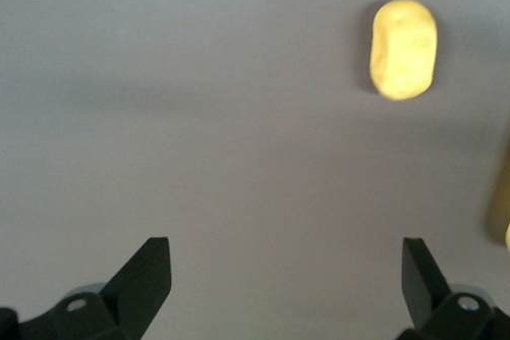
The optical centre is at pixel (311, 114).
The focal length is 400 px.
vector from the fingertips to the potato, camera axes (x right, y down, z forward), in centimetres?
[9.6, -13.9, 20.0]
